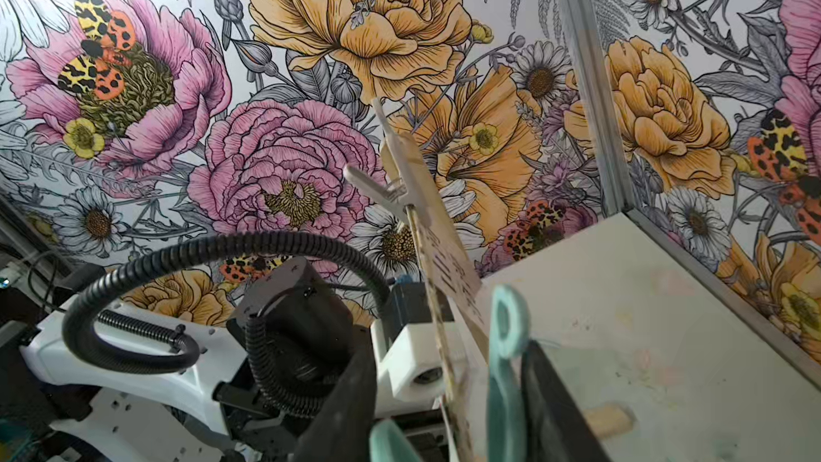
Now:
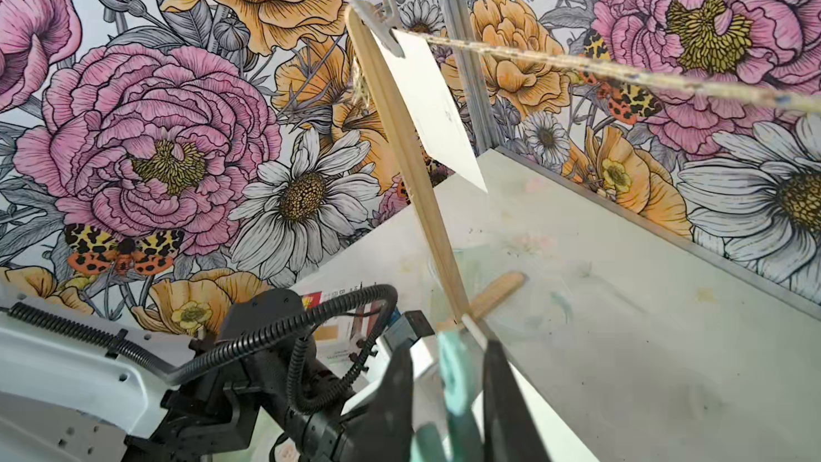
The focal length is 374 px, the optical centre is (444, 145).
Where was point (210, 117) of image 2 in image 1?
[326, 162]
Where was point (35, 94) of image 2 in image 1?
[201, 140]
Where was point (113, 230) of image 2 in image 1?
hidden
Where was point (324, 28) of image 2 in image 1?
[432, 78]
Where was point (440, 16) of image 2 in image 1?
[567, 58]
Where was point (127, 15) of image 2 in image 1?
[263, 75]
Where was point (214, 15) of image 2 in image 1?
[332, 72]
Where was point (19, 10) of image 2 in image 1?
[191, 76]
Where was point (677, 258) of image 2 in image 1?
out of view
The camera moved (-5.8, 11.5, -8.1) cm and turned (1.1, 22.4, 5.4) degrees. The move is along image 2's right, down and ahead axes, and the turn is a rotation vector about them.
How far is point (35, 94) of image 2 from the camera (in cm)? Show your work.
Same point in image 1: (201, 140)
Lens distortion: small
Without the rotation = (201, 140) rotated by (-1.1, -22.4, -5.4) degrees = (-97, 190)
Shift in x = -97 − 35 = -132 px
Pixels from centre = -97 − 444 = -541 px
Depth = (focal length × move right − pixels from centre × move ahead) / shift = (374 × (-5.8) − (-541) × (-8.1)) / (-132) = (-2169.2 − 4382.1) / (-132) = -6551.3 / (-132) = 49.6 cm
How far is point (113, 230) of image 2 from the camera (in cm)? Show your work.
Same point in image 1: hidden, so can't triangulate
Depth by eye ≈ 59.0 cm
